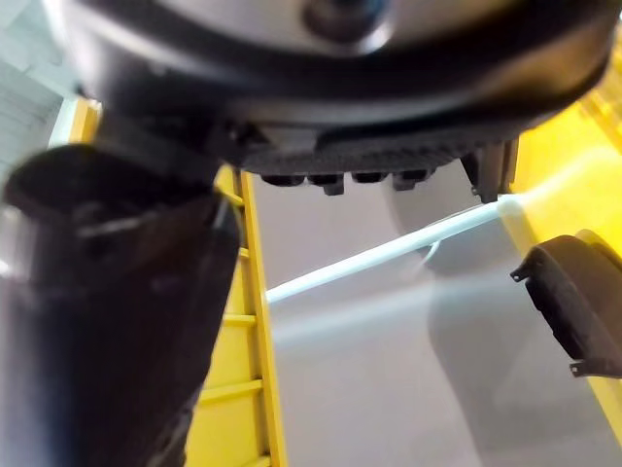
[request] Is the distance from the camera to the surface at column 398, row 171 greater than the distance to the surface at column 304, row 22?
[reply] yes
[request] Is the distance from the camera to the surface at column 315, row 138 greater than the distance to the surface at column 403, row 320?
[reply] no
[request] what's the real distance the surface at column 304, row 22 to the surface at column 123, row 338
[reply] 57 mm
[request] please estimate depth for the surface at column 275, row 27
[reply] 46 mm
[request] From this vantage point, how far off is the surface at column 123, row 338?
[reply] 45 mm
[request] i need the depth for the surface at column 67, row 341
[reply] 40 mm
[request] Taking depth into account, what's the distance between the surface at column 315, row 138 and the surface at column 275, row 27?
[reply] 20 mm
